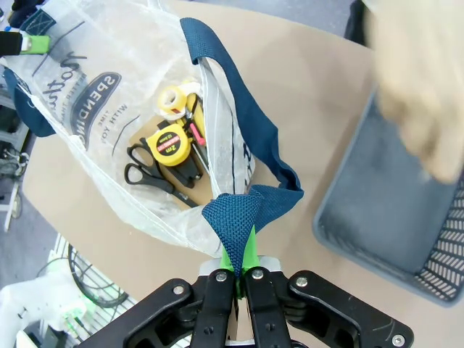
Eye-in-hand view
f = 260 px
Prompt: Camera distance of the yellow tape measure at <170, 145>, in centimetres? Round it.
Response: approx. 38 centimetres

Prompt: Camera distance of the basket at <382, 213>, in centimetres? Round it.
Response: approx. 36 centimetres

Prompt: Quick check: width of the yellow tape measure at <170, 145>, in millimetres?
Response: approx. 58 millimetres

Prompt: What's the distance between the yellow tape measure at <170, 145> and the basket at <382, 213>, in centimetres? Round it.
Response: approx. 34 centimetres

